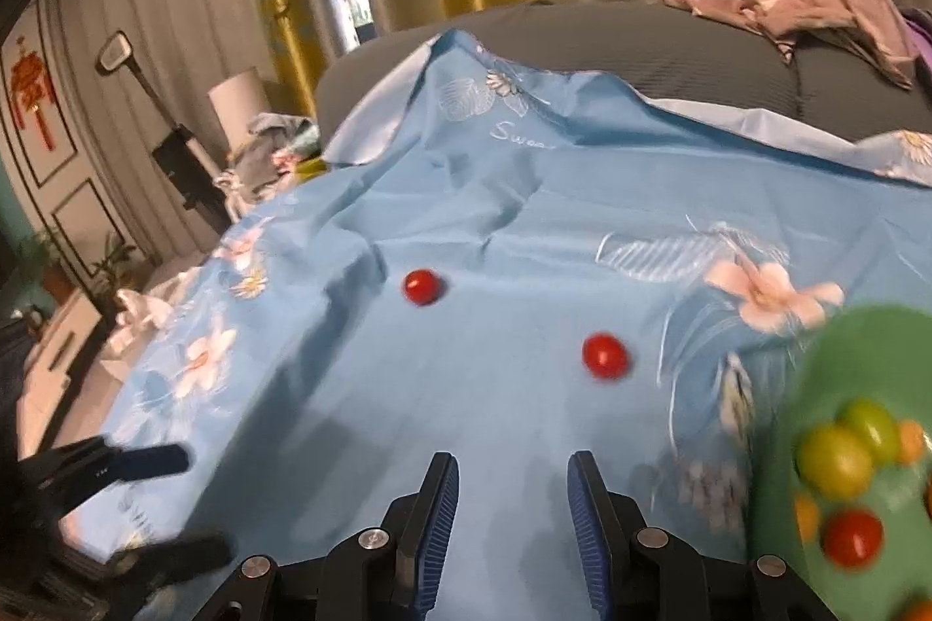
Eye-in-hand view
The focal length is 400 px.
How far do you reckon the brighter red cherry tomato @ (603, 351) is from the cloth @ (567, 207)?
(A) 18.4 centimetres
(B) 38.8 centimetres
(A) 18.4 centimetres
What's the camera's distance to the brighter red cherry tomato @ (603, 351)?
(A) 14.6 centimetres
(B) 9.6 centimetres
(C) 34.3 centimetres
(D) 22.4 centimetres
(D) 22.4 centimetres
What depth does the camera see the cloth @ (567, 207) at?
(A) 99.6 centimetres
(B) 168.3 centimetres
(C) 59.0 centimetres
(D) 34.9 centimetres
(D) 34.9 centimetres
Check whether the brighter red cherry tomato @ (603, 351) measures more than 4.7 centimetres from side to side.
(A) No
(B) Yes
(A) No
